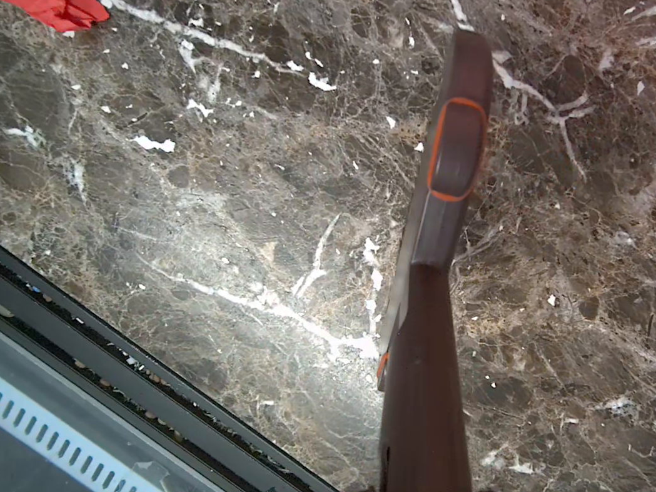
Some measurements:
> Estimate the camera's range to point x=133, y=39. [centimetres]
36.2 cm.
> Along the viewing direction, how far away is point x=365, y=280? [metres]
0.333 m.
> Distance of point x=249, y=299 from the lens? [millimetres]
358 mm.
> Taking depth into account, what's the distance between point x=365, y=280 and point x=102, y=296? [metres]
0.215 m.
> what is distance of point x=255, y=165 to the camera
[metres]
0.347 m.
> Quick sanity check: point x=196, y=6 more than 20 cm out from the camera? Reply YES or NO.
YES.
